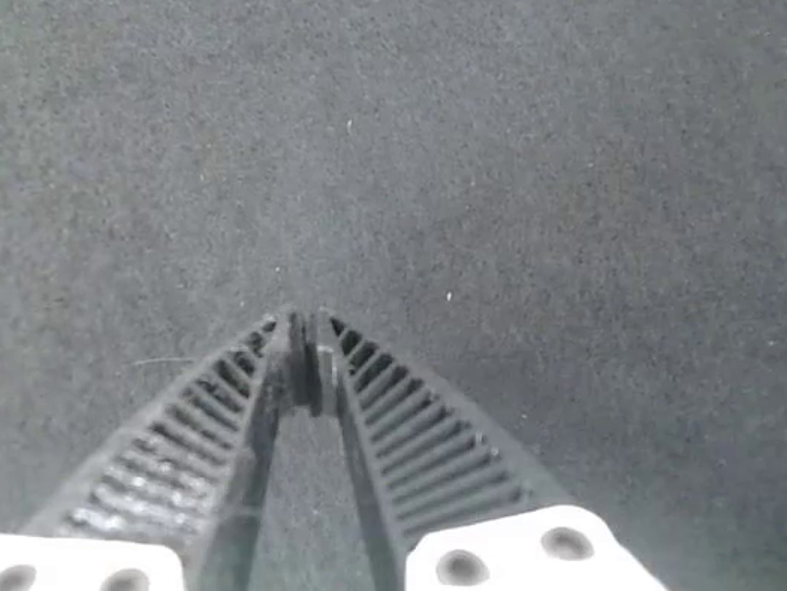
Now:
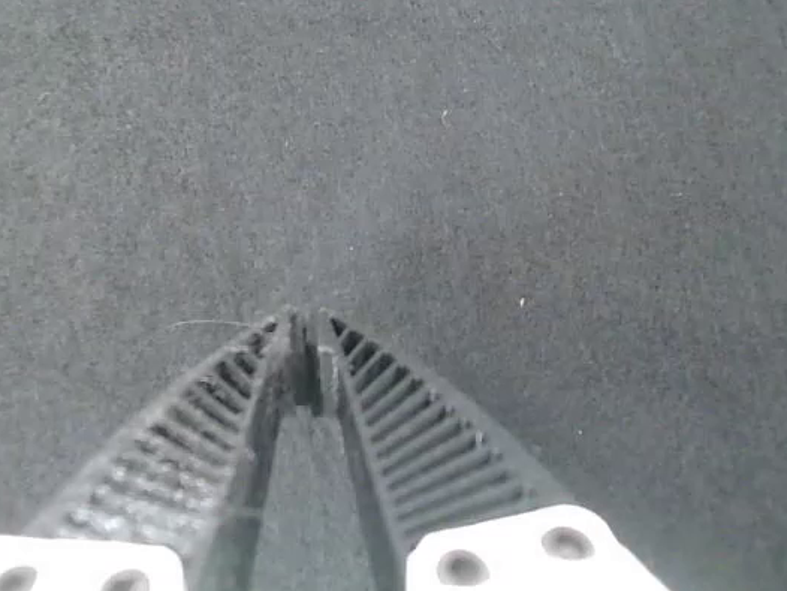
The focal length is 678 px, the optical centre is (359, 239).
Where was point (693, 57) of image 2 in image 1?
[585, 28]
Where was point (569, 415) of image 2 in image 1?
[511, 401]
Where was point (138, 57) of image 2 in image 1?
[52, 118]
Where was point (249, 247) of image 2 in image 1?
[179, 283]
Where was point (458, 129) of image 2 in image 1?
[365, 136]
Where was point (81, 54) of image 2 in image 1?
[0, 124]
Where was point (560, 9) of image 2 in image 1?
[448, 3]
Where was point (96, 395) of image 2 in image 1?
[54, 449]
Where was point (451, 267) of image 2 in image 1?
[376, 272]
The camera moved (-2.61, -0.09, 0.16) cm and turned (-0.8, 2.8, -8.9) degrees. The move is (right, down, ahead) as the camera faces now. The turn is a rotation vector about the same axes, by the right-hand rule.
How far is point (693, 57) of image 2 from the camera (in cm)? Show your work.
In image 1: (585, 28)
Lens distortion: small
With the camera's turn undone = (585, 28) rotated by (0.8, -2.8, 8.9) degrees = (580, 56)
Parallax in x = 580 - 693 = -113 px
Pixels from centre = 580 - 359 = 221 px
Depth = (focal length · move right - pixels from centre · move ahead) / parallax = (678 · (-2.61) - 221 · 0.16) / (-113) = (-1769.58 - 35.36) / (-113) = -1804.94 / (-113) = 16.0 cm
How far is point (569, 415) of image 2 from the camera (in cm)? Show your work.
In image 1: (511, 401)
Lens distortion: small
With the camera's turn undone = (511, 401) rotated by (0.8, -2.8, 8.9) degrees = (451, 408)
Parallax in x = 451 - 569 = -118 px
Pixels from centre = 451 - 359 = 92 px
Depth = (focal length · move right - pixels from centre · move ahead) / parallax = (678 · (-2.61) - 92 · 0.16) / (-118) = (-1769.58 - 14.72) / (-118) = -1784.3 / (-118) = 15.1 cm
